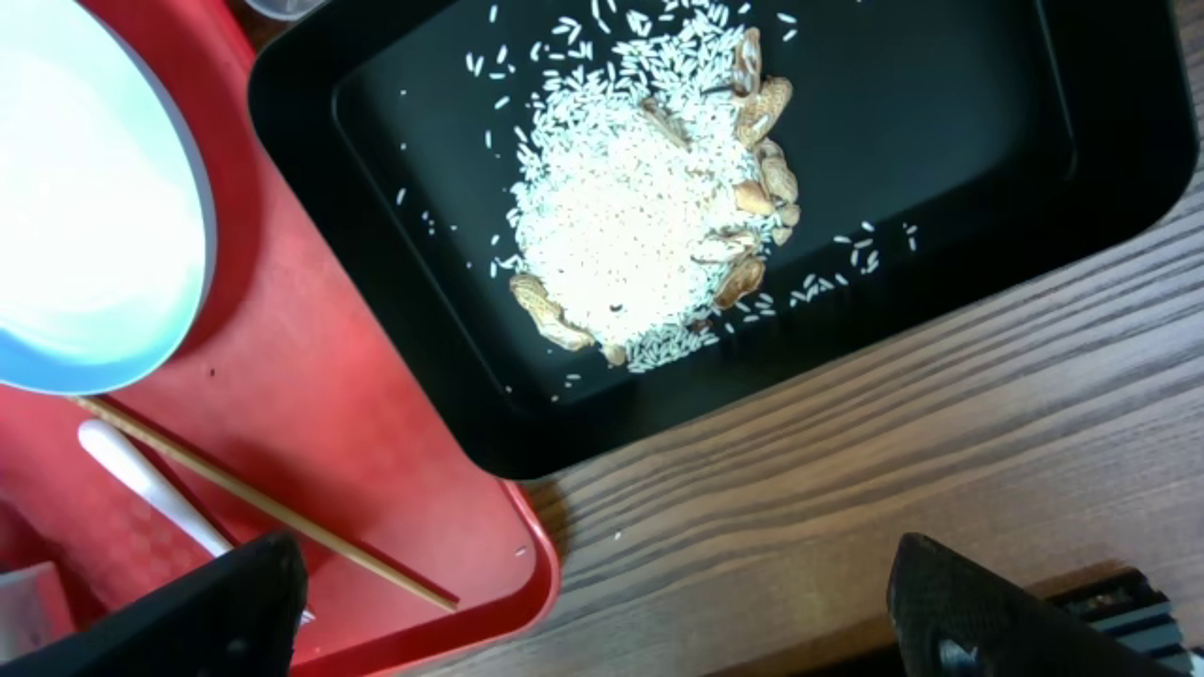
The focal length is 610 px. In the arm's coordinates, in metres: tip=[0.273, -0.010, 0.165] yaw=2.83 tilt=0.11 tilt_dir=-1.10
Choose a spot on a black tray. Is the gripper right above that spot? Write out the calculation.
Black tray: at (1054, 172)
Where the gripper would land: (630, 282)
Gap right in the picture ≈ 0.155 m
Gap up in the picture ≈ 0.047 m
Picture right, in the arm's axes = (cos(yaw), sin(yaw)) = (cos(2.83), sin(2.83)) = (-0.952, 0.307)
Picture up, in the arm's axes = (-sin(yaw), cos(yaw)) = (-0.307, -0.952)
Move = gap right · picture right + gap up · picture up = 0.155 · (-0.952, 0.307) + 0.047 · (-0.307, -0.952) = (-0.162, 0.003) m
Target = tip + move = (0.273, -0.010) + (-0.162, 0.003) = (0.111, -0.007) m
Distance to move = √((-0.162)² + 0.003²) = 0.162 m
Lined up (within 0.02 m)? 0.162 ≥ 0.02, so no
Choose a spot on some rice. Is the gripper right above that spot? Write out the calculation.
Rice: at (631, 226)
Where the gripper would land: (630, 282)
Gap right in the picture ≈ 0.000 m
Gap up in the picture ≈ 0.024 m
Picture right, in the arm's axes = (cos(yaw), sin(yaw)) = (cos(2.83), sin(2.83)) = (-0.952, 0.307)
Picture up, in the arm's axes = (-sin(yaw), cos(yaw)) = (-0.307, -0.952)
Move = gap right · picture right + gap up · picture up = 0.000 · (-0.952, 0.307) + 0.024 · (-0.307, -0.952) = (-0.007, -0.023) m
Target = tip + move = (0.273, -0.010) + (-0.007, -0.023) = (0.266, -0.033) m
Distance to move = √((-0.007)² + (-0.023)²) = 0.024 m
Lined up (within 0.02 m)? 0.024 ≥ 0.02, so no
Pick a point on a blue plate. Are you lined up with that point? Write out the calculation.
Blue plate: at (76, 209)
Where the gripper would land: (630, 282)
Gap right in the picture ≈ -0.245 m
Gap up in the picture ≈ 0.026 m
Picture right, in the arm's axes = (cos(yaw), sin(yaw)) = (cos(2.83), sin(2.83)) = (-0.952, 0.307)
Picture up, in the arm's axes = (-sin(yaw), cos(yaw)) = (-0.307, -0.952)
Move = gap right · picture right + gap up · picture up = -0.245 · (-0.952, 0.307) + 0.026 · (-0.307, -0.952) = (0.225, -0.100) m
Target = tip + move = (0.273, -0.010) + (0.225, -0.100) = (0.498, -0.110) m
Distance to move = √(0.225² + (-0.100)²) = 0.246 m
Lined up (within 0.02 m)? 0.246 ≥ 0.02, so no
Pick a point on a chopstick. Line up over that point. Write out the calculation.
Chopstick: at (266, 508)
Where the gripper would land: (630, 282)
Gap right in the picture ≈ -0.189 m
Gap up in the picture ≈ -0.129 m
Picture right, in the arm's axes = (cos(yaw), sin(yaw)) = (cos(2.83), sin(2.83)) = (-0.952, 0.307)
Picture up, in the arm's axes = (-sin(yaw), cos(yaw)) = (-0.307, -0.952)
Move = gap right · picture right + gap up · picture up = -0.189 · (-0.952, 0.307) + (-0.129) · (-0.307, -0.952) = (0.220, 0.065) m
Target = tip + move = (0.273, -0.010) + (0.220, 0.065) = (0.493, 0.055) m
Distance to move = √(0.220² + 0.065²) = 0.229 m
Lined up before the move (within 0.02 m)? 0.229 ≥ 0.02, so no
